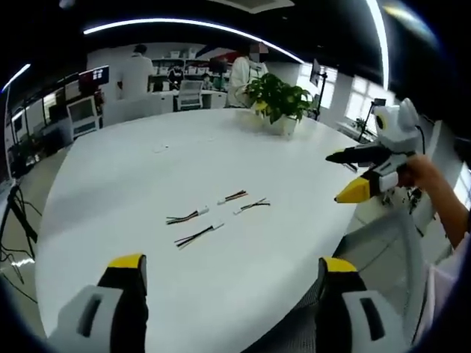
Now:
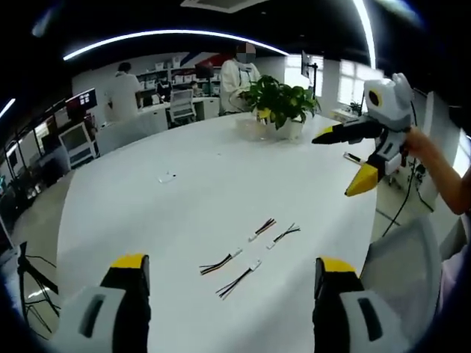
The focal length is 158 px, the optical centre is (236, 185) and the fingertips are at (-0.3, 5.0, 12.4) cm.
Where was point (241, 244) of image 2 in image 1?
[209, 204]
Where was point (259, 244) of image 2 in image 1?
[226, 209]
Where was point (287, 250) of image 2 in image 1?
[252, 218]
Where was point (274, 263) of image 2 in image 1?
[237, 227]
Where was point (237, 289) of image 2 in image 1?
[195, 242]
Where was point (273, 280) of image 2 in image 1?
[233, 240]
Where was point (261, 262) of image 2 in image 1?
[224, 223]
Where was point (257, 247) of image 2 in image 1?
[224, 211]
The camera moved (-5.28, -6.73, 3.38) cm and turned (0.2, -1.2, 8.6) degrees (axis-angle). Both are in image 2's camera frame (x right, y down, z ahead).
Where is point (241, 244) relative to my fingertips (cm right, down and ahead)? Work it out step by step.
Match in image 1: (209, 204)
Lens distortion: small
Corrected for the turn = (209, 204) rotated by (-0.2, 1.2, -8.6) degrees = (216, 208)
Shift in y = 208 - 244 = -36 px
Pixels from centre = 208 - 185 = 23 px
Depth = (focal length × move down - pixels from centre × move ahead) / shift = (158 × (-6.73) - 23 × 3.38) / (-36) = (-1063.34 - 77.74) / (-36) = -1141.08 / (-36) = 31.7 cm
Right of the camera ≈ 1.1 cm
Down from the camera ≈ 12.4 cm
From the fingertips = (right, down, depth) - fingertips = (1.1, 12.4, 31.7) - (-0.3, 5.0, 12.4) = (1.4, 7.4, 19.3) cm
Would the fingertips close on that exact spot? no
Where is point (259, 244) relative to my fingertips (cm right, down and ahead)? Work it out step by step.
Match in image 1: (226, 209)
Lens distortion: too large to triangulate
Estimated depth ≈ 30.5 cm
Right of the camera ≈ 4.8 cm
Down from the camera ≈ 12.2 cm
From the fingertips = (right, down, depth) - fingertips = (4.8, 12.2, 30.5) - (-0.3, 5.0, 12.4) = (5.1, 7.2, 18.1) cm
Would the fingertips close on that exact spot? no
